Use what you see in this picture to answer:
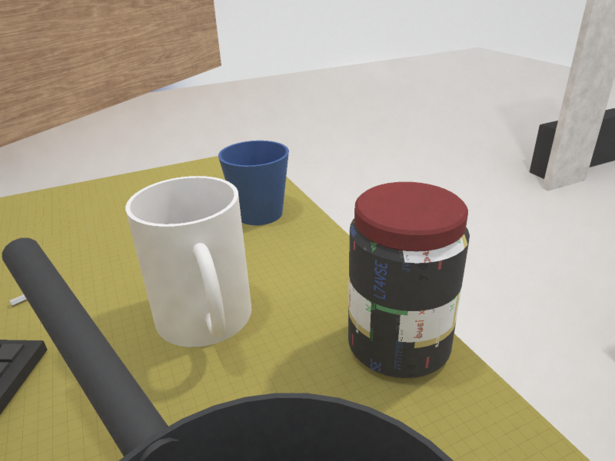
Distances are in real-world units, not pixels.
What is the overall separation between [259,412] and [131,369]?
18.3 centimetres

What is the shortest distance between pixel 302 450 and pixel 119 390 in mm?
94

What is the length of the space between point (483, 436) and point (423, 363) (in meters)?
0.058

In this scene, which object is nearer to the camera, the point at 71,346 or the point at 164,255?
the point at 71,346

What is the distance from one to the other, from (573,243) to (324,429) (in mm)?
2168

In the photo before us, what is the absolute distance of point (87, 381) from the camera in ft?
0.760

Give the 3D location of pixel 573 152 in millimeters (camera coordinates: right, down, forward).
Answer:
(1353, -398, 2459)

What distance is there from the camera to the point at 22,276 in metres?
0.279

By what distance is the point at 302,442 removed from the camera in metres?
0.239

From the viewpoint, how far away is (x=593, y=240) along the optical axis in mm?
2100

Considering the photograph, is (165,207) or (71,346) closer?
(71,346)

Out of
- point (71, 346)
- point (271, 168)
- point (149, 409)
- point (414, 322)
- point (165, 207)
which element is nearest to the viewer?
point (149, 409)

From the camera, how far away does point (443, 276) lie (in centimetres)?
30.5

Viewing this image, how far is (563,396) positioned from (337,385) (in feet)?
4.318

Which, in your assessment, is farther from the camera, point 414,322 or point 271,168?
point 271,168

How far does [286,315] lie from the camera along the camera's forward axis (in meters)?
0.419

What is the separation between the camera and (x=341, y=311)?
42.1 cm

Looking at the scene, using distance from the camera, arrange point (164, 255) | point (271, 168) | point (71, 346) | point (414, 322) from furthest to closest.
1. point (271, 168)
2. point (164, 255)
3. point (414, 322)
4. point (71, 346)

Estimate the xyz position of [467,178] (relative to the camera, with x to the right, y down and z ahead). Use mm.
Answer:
(886, -288, 2682)

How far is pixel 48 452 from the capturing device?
31.1 centimetres

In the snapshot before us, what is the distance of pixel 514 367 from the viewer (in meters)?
1.491

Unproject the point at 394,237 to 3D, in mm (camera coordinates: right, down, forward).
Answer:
(53, 4, 294)

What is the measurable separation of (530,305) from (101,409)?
69.84 inches
